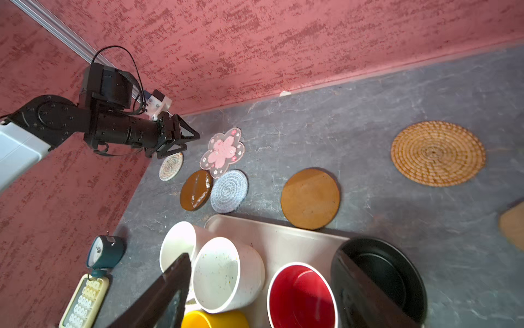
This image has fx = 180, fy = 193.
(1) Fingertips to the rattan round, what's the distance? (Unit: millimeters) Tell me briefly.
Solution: Distance from the fingertips to the rattan round: 340 mm.
